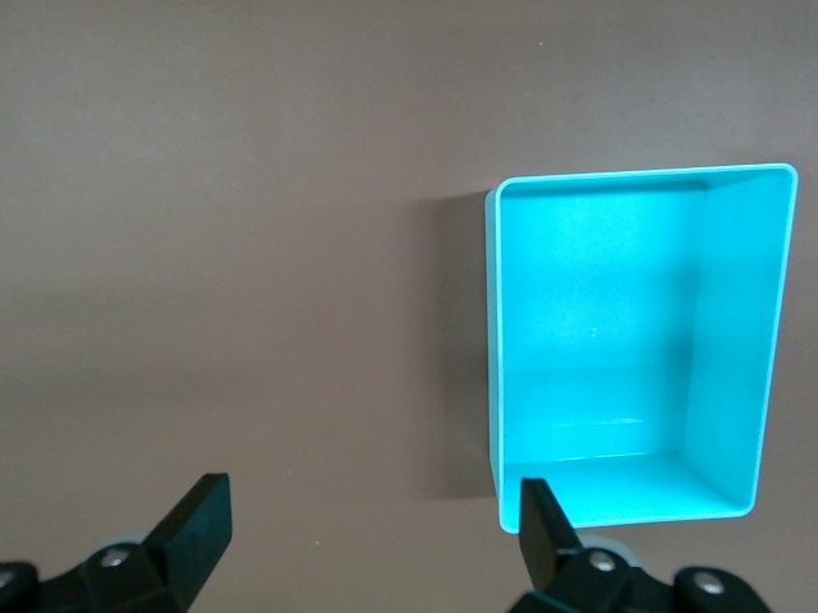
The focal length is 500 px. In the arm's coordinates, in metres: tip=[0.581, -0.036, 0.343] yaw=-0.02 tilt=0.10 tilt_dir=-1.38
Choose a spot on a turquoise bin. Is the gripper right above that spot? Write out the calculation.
Turquoise bin: pixel (637, 281)
Going straight down, the gripper lands at: (390, 296)
Offset right in the image ≈ 0.253 m
Offset up in the image ≈ 0.011 m
Image right, in the arm's axes = (cos(yaw), sin(yaw)) = (cos(-0.02), sin(-0.02)) = (1.000, -0.020)
Image up, in the arm's axes = (-sin(yaw), cos(yaw)) = (0.020, 1.000)
Move = offset right × image right + offset up × image up = 0.253 × (1.000, -0.020) + 0.011 × (0.020, 1.000) = (0.253, 0.006) m
New position = tip + move = (0.581, -0.036) + (0.253, 0.006) = (0.834, -0.030) m
Length of the move = √(0.253² + 0.006²) = 0.253 m
Lined up (within 0.02 m)? 0.253 ≥ 0.02, so no
